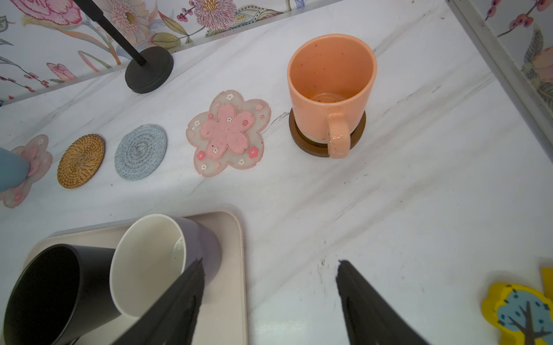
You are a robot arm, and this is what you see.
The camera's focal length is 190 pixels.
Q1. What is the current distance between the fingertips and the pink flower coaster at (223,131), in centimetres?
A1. I estimate 26.8 centimetres.

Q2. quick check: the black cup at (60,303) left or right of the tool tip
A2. Should be left.

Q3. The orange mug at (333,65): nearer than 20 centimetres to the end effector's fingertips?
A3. No

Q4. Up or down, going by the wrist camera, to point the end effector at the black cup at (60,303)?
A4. The gripper should go down.

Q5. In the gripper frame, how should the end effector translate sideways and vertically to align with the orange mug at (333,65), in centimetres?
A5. Go 8.4 centimetres right and 8.1 centimetres up.

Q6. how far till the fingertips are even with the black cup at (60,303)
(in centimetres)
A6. Around 7.0 centimetres forward.

